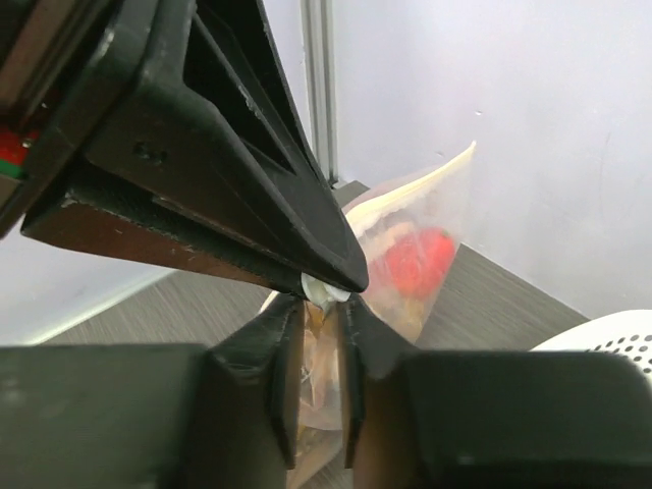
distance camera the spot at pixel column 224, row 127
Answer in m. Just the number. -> 0.067
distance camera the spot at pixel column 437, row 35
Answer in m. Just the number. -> 0.412
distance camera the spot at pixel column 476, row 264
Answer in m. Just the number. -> 0.491
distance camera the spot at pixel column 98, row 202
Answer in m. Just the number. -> 0.075
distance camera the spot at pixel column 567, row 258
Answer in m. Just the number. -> 0.412
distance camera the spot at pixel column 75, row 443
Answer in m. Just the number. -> 0.030
